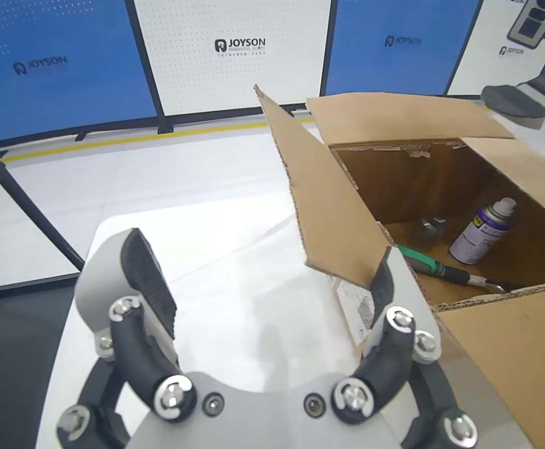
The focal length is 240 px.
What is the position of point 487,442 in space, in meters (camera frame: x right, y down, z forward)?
(0.230, 0.231, 0.220)

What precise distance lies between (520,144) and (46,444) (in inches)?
27.69

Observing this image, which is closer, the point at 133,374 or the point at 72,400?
the point at 133,374

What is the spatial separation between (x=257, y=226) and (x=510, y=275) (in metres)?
0.396

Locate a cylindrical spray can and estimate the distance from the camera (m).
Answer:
[482, 232], 0.326 m

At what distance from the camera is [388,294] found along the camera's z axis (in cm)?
10.0

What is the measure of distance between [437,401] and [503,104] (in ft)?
0.859

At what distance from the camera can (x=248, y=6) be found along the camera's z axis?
1790 mm

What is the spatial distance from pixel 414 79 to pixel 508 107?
3.022m

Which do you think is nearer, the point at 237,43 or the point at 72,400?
the point at 72,400

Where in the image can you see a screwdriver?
(432, 266)

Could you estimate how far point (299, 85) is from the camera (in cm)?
228.3

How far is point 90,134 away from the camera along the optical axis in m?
2.081

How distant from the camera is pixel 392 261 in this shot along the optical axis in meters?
0.109

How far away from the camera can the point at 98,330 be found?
76 millimetres

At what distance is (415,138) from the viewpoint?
0.333 m

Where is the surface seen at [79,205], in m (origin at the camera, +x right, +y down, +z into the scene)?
(-1.210, -0.121, 1.430)

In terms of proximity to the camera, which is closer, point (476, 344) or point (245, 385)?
point (476, 344)

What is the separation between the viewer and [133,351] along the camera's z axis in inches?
2.55
